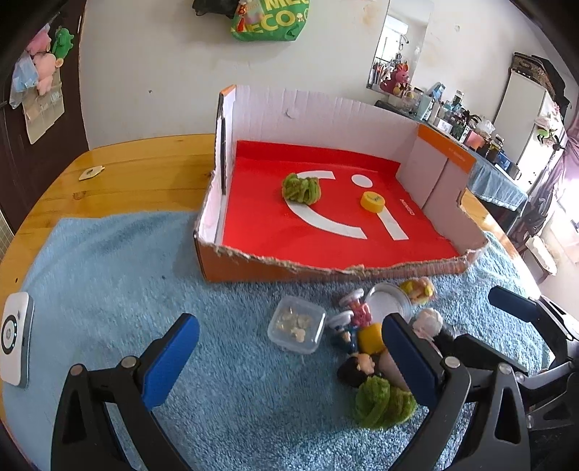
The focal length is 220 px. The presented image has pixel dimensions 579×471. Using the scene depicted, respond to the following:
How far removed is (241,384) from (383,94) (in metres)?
1.49

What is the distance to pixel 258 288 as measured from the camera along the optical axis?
0.16 meters

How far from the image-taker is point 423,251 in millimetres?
205

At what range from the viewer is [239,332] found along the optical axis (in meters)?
0.14

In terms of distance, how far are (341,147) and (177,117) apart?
114.3 cm

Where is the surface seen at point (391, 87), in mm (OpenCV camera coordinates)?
(600, -971, 944)

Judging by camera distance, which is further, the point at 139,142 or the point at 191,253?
the point at 139,142

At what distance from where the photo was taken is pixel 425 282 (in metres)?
0.16

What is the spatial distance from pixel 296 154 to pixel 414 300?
9.25 inches

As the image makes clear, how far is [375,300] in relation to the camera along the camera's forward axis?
0.535 ft

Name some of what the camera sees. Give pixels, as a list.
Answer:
- clear lidded plastic tub (297,323)

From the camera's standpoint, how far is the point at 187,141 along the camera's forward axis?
331mm

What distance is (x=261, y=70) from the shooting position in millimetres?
857

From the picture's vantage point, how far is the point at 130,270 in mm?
148

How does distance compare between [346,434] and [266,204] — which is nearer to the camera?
[346,434]

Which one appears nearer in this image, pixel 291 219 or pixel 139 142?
pixel 291 219

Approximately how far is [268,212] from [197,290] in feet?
0.34

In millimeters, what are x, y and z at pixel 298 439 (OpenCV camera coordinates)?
(5, 109, 95)
